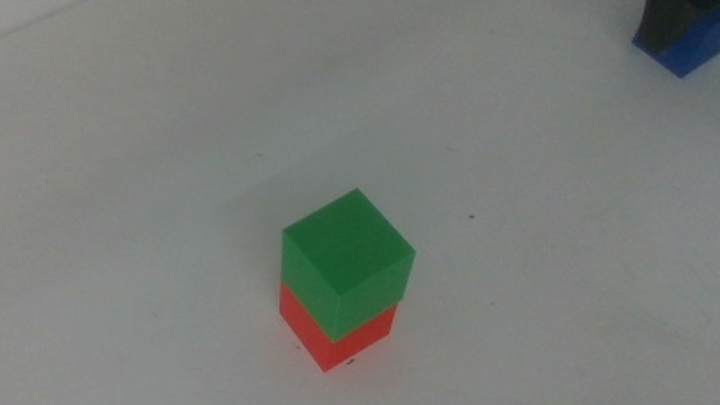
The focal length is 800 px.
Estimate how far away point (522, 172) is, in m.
0.563
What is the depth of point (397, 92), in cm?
60.3
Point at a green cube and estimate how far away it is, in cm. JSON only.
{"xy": [347, 253], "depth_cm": 40.5}
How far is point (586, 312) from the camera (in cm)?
50.3
